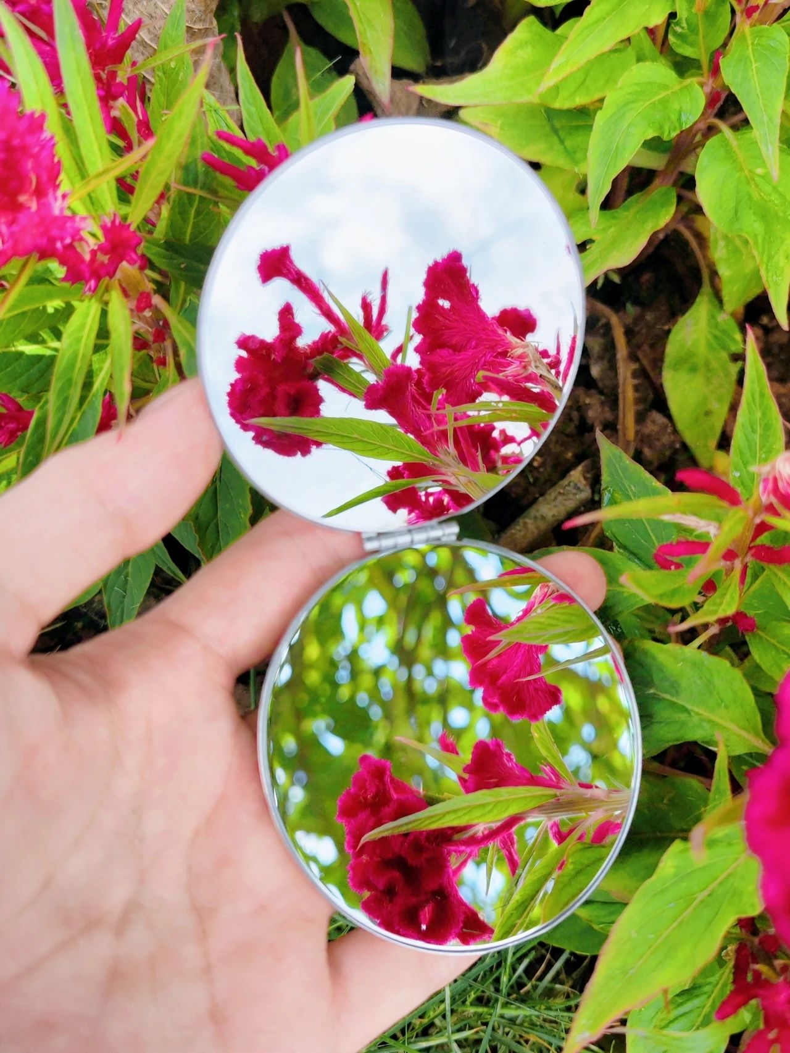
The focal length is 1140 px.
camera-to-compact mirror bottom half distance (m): 0.187
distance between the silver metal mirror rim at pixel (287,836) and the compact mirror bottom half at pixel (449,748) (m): 0.030
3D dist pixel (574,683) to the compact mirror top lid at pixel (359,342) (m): 0.065
